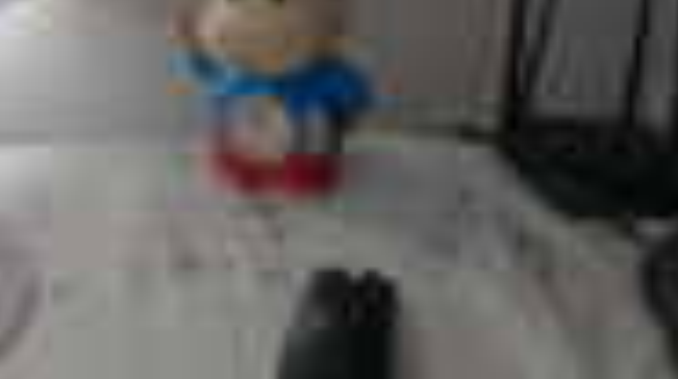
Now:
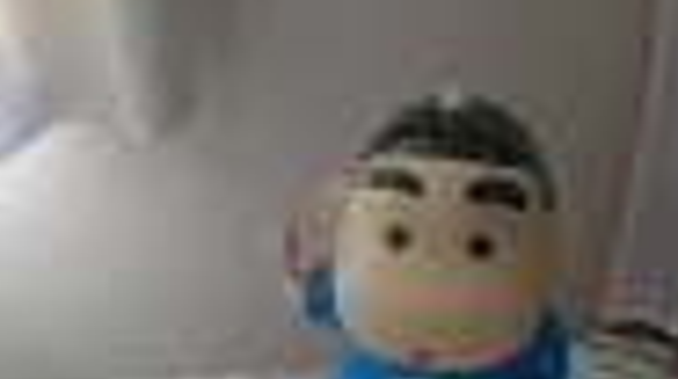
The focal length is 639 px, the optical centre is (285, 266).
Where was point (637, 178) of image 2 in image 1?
[499, 49]
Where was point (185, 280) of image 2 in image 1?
[134, 115]
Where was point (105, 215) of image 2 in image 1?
[76, 59]
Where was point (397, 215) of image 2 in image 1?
out of view
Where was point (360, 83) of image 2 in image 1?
out of view
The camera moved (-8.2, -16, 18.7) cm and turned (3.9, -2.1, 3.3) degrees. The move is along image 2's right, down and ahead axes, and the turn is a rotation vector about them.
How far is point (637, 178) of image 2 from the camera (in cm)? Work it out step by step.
In image 1: (499, 49)
Lens distortion: too large to triangulate
Estimated depth ≈ 61.8 cm
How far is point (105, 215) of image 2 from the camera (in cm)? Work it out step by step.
In image 1: (76, 59)
Lens distortion: too large to triangulate
Estimated depth ≈ 66.6 cm
